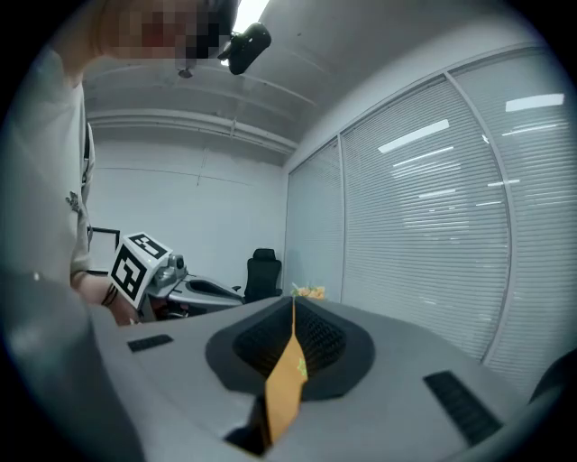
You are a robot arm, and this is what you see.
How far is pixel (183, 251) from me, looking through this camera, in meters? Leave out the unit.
1.608
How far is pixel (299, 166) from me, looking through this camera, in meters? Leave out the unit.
1.862
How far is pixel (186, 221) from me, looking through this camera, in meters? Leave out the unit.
1.647
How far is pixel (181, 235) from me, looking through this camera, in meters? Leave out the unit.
1.608
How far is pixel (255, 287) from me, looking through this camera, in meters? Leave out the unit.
1.810
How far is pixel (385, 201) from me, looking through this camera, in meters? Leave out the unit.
0.814
